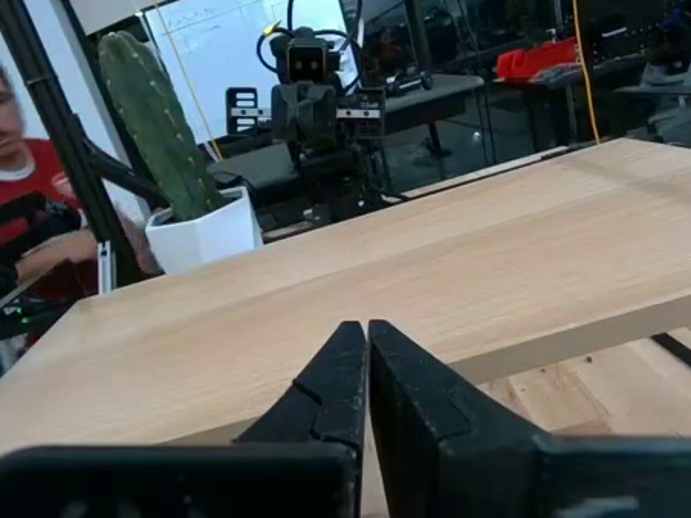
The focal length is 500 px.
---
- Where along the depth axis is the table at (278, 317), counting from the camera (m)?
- 0.24 metres
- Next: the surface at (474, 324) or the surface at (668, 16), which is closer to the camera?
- The surface at (474, 324)
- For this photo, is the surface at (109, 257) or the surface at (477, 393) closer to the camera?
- The surface at (477, 393)
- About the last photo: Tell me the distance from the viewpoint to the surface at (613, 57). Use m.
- 2.22 metres
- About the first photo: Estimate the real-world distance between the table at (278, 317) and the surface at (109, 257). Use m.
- 0.61 metres
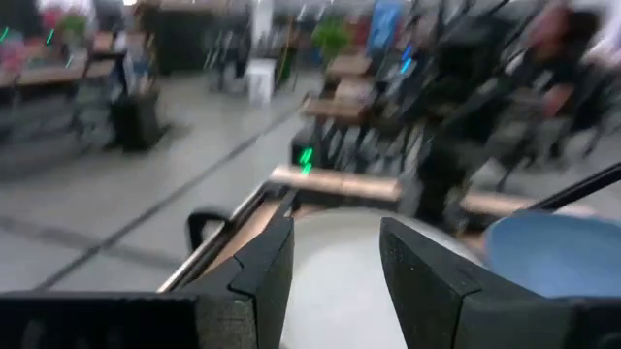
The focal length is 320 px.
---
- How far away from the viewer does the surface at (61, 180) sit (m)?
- 2.52 metres
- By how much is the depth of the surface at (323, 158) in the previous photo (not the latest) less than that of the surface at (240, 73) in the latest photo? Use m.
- 4.55 metres
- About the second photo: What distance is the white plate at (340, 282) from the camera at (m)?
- 0.28 metres
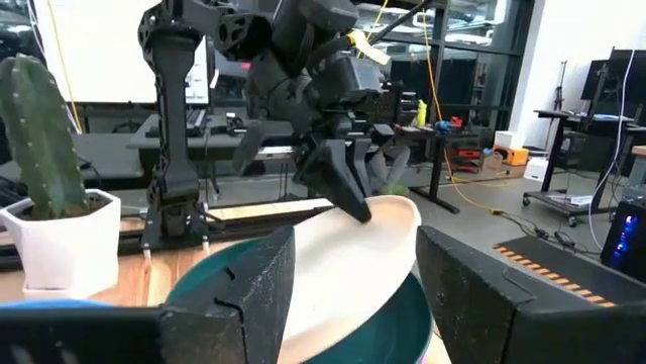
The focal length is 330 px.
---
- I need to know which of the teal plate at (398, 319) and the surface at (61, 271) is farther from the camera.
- The surface at (61, 271)
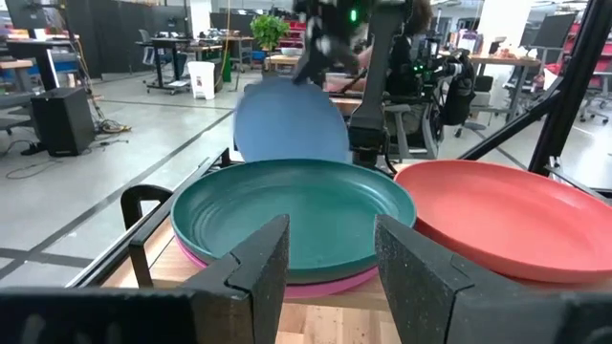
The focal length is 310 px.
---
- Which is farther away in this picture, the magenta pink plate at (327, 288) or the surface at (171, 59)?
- The surface at (171, 59)
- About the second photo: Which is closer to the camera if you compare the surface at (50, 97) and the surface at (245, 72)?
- The surface at (50, 97)
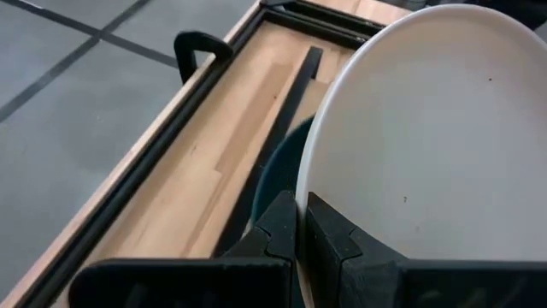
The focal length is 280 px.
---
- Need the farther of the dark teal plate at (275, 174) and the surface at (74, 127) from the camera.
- The surface at (74, 127)
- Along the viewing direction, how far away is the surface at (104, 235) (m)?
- 0.30 metres
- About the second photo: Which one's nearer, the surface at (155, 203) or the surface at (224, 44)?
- The surface at (155, 203)
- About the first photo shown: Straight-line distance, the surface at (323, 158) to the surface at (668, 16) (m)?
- 2.22 metres
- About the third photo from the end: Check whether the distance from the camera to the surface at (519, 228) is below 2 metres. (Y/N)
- N
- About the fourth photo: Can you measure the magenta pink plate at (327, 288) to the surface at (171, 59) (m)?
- 5.79 metres
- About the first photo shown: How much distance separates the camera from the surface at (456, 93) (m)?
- 1.06 metres
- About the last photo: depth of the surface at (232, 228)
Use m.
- 0.32 metres
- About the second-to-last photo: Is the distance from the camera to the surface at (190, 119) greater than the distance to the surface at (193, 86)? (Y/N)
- N
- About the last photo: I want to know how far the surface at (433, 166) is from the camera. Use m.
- 0.14 metres
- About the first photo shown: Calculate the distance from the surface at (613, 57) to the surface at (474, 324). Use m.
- 2.49 metres
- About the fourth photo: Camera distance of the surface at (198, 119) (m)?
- 3.99 metres
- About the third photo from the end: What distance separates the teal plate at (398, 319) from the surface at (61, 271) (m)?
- 0.48 metres
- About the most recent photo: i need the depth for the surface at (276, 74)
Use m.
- 0.45 metres
